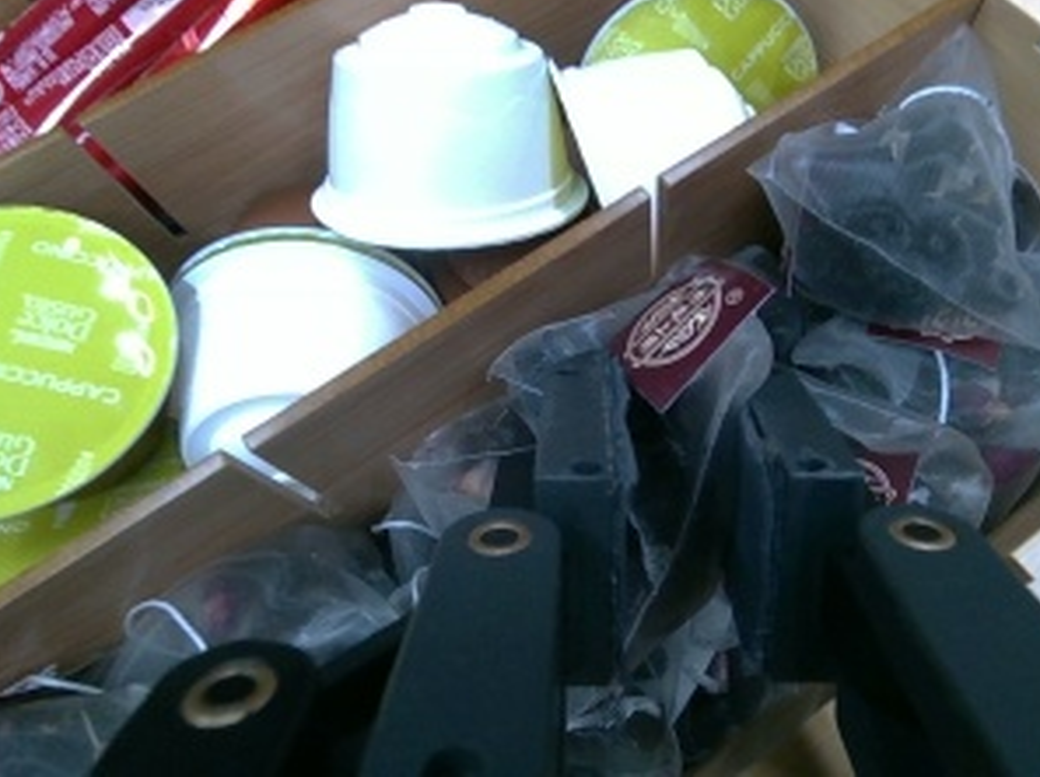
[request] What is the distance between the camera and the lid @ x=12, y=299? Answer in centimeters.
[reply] 11.8 cm.
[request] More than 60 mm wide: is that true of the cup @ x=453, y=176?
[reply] No.
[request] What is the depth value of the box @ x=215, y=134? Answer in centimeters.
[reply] 14.1 cm.
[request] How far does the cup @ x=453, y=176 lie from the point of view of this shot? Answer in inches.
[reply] 5.1 in.
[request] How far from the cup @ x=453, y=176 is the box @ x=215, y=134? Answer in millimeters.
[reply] 49 mm.
